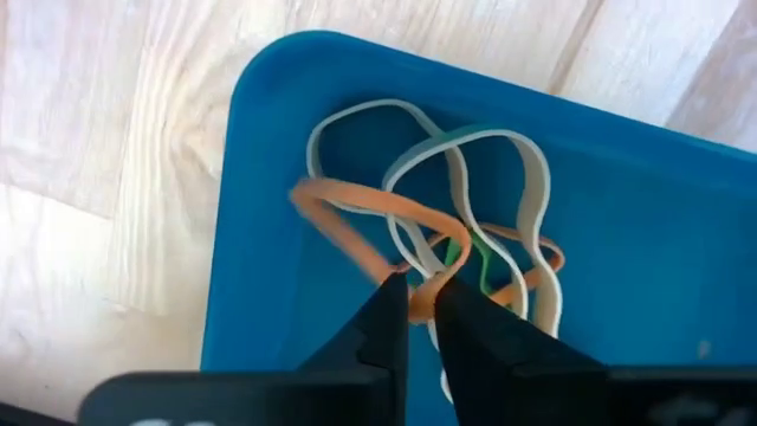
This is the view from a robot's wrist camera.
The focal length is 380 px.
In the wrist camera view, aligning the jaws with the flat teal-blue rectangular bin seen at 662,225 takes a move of 10 centimeters right and 0 centimeters up.
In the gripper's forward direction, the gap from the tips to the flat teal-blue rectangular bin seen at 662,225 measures 5 centimeters.
